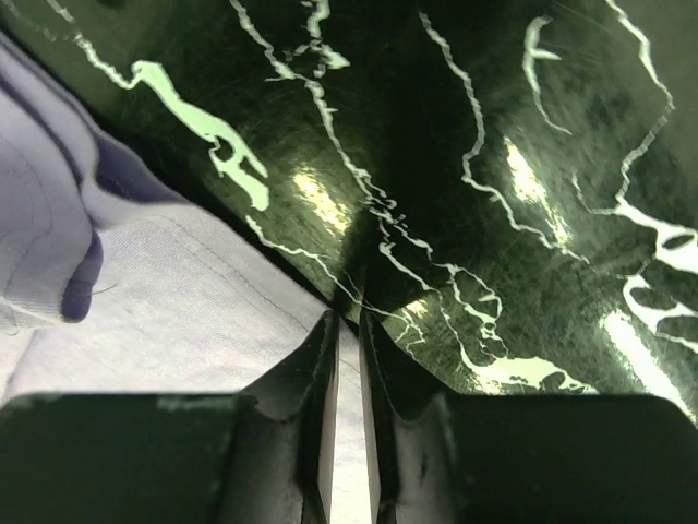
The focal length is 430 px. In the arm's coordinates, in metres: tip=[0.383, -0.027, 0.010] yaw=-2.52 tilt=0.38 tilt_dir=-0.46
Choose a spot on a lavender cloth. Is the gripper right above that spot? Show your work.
Lavender cloth: pixel (190, 311)
Going straight down, the gripper lands at: (349, 318)
Error right in the picture ≈ -0.062 m
Error up in the picture ≈ -0.004 m
Picture right, in the arm's axes = (cos(yaw), sin(yaw)) = (cos(-2.52), sin(-2.52)) = (-0.813, -0.582)
Picture up, in the arm's axes = (-sin(yaw), cos(yaw)) = (0.582, -0.813)
Move = error right × picture right + error up × picture up = -0.062 × (-0.813, -0.582) + (-0.004) × (0.582, -0.813) = (0.048, 0.039) m
Target = tip + move = (0.383, -0.027) + (0.048, 0.039) = (0.431, 0.012) m
Length of the move = √(0.048² + 0.039²) = 0.062 m
Lined up (within 0.02 m)? 0.062 ≥ 0.02, so no
